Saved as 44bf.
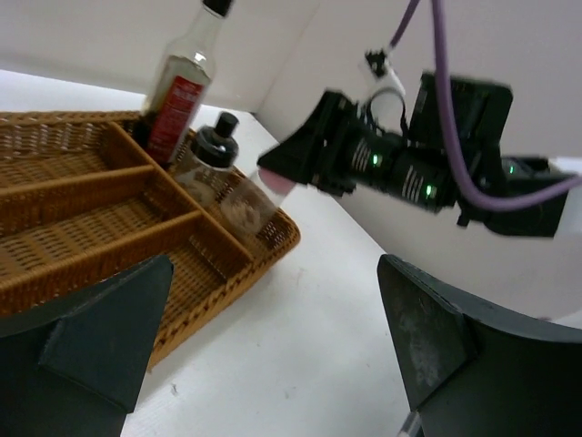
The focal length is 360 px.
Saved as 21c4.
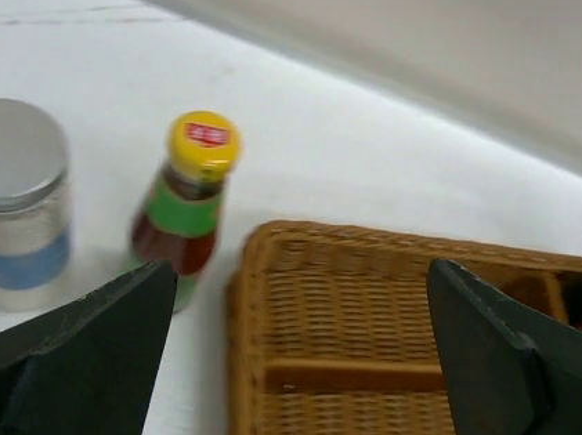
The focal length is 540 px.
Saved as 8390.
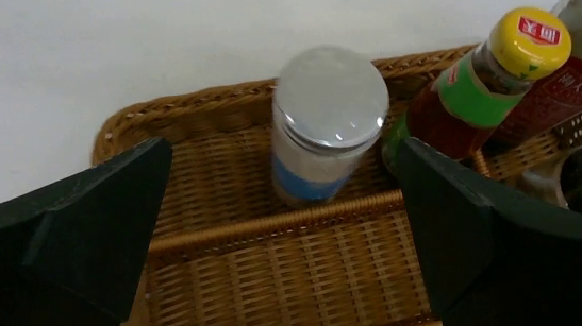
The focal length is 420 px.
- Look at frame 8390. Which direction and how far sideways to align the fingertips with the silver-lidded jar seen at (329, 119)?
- Right by 2.2 cm.
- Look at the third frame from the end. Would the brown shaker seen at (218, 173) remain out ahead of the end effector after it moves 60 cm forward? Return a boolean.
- False
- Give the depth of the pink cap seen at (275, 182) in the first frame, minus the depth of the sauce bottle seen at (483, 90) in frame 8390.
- 20.2 cm.
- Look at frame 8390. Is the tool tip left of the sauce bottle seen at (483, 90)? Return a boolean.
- True
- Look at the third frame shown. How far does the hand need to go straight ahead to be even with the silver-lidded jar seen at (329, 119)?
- 4.1 cm.
